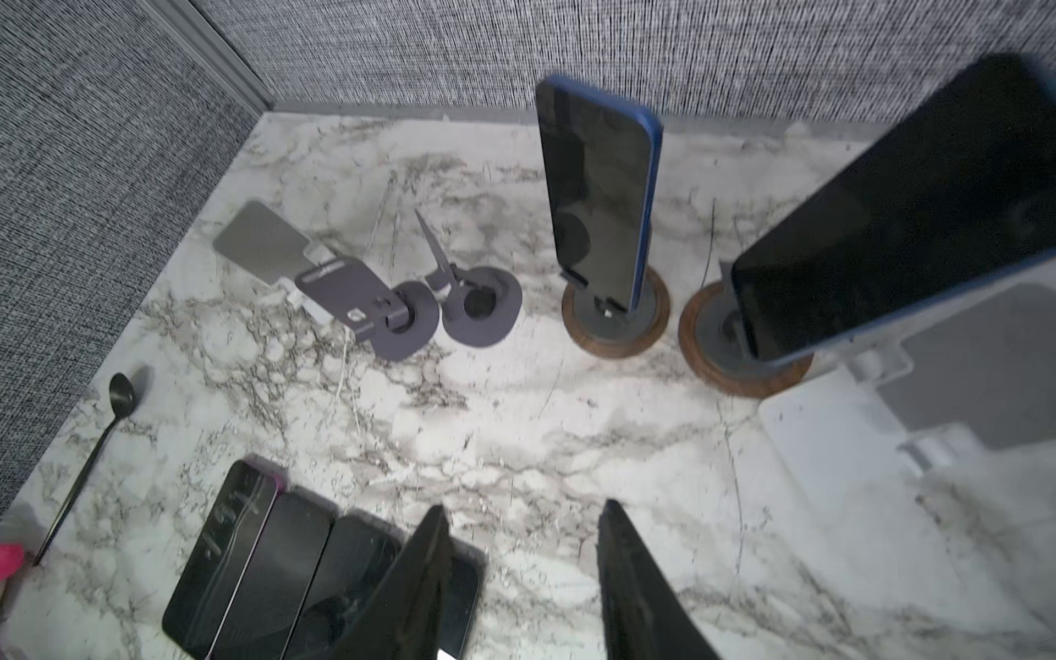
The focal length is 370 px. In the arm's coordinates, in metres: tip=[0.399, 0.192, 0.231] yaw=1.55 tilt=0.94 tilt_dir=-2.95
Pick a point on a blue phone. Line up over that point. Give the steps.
Blue phone: at (600, 193)
Spot straight below the gripper: (586, 511)
Offset right in the picture ~ 0.035 m
Offset up in the picture ~ 0.147 m
Picture right, in the arm's axes = (cos(yaw), sin(yaw)) = (cos(1.55), sin(1.55)) = (0.021, 1.000)
Picture up, in the arm's axes = (-sin(yaw), cos(yaw)) = (-1.000, 0.021)
Move = offset right * picture right + offset up * picture up = 0.035 * (0.021, 1.000) + 0.147 * (-1.000, 0.021) = (-0.146, 0.038) m
Target = tip + move = (0.399, 0.192) + (-0.146, 0.038) = (0.253, 0.230) m
Length of the move = sqrt((-0.146)**2 + 0.038**2) = 0.151 m
Lined up before the move (within 0.02 m)? 0.151 >= 0.02, so no
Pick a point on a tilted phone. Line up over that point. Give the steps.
Tilted phone: at (892, 218)
Spot straight below the gripper: (586, 511)
Offset right in the picture ~ 0.151 m
Offset up in the picture ~ 0.105 m
Picture right, in the arm's axes = (cos(yaw), sin(yaw)) = (cos(1.55), sin(1.55)) = (0.021, 1.000)
Picture up, in the arm's axes = (-sin(yaw), cos(yaw)) = (-1.000, 0.021)
Move = offset right * picture right + offset up * picture up = 0.151 * (0.021, 1.000) + 0.105 * (-1.000, 0.021) = (-0.102, 0.153) m
Target = tip + move = (0.399, 0.192) + (-0.102, 0.153) = (0.297, 0.345) m
Length of the move = sqrt((-0.102)**2 + 0.153**2) = 0.184 m
Lined up before the move (within 0.02 m)? 0.184 >= 0.02, so no
